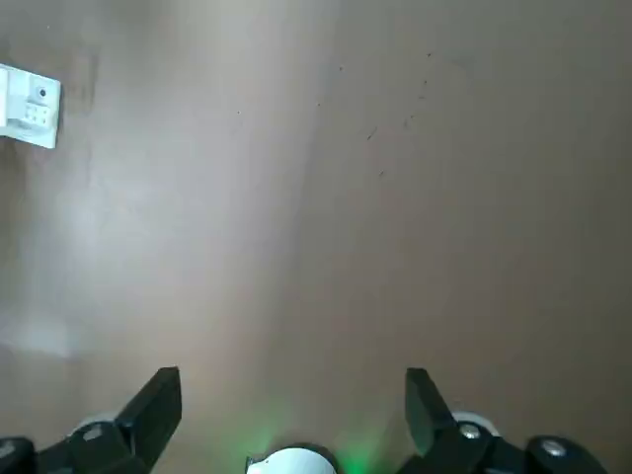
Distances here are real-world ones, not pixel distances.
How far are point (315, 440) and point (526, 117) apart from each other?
627 millimetres

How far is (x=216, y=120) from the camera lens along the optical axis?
0.554 metres

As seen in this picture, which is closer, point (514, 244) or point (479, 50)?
point (479, 50)

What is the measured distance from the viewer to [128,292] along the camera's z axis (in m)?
0.628

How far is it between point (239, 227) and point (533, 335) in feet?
1.632

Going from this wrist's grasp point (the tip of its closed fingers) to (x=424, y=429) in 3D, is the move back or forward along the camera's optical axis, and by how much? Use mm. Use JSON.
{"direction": "back", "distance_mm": 42}

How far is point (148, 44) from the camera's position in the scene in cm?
53.4

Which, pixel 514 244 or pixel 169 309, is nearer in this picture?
pixel 514 244

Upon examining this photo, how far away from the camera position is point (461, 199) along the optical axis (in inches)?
22.14

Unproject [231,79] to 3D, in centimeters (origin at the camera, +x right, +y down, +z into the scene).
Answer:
(-12.1, -22.6, 53.9)

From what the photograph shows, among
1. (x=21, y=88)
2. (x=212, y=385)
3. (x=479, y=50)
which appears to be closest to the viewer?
(x=479, y=50)

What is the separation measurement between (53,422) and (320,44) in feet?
2.622

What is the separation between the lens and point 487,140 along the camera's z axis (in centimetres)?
54.0

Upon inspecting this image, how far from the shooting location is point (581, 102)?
0.521 metres

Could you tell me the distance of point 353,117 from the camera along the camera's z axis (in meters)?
0.543

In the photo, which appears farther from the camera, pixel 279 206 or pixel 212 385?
pixel 212 385

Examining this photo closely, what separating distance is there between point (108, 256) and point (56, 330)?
17.4 cm

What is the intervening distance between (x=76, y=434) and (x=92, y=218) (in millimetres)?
589

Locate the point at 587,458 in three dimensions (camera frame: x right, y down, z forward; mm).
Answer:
(61, 50, 87)

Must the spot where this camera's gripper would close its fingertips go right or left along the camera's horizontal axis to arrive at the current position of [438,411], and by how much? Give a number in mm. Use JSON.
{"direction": "right", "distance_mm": 43}

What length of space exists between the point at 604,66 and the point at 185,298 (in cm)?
69.6

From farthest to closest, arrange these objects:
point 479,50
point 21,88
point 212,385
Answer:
point 212,385
point 21,88
point 479,50

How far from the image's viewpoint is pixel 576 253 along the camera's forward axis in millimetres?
572

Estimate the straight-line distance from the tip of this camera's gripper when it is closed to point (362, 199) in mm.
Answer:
437

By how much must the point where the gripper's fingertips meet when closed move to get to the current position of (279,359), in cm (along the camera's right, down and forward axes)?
(-5.4, 15.0, 48.8)

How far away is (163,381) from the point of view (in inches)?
4.99

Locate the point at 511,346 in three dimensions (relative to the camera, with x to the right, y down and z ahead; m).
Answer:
(0.313, 0.174, 0.614)
